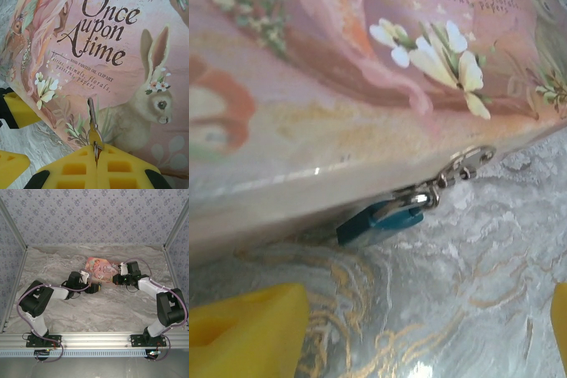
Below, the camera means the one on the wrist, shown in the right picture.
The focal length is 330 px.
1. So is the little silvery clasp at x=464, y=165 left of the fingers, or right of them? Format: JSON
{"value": "right"}
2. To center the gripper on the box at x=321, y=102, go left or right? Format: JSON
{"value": "left"}
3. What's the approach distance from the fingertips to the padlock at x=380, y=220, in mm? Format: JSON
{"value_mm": 28}
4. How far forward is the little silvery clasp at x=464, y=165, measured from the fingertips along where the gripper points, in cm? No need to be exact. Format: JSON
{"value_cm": 2}
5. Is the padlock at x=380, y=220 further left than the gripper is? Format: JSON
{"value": true}
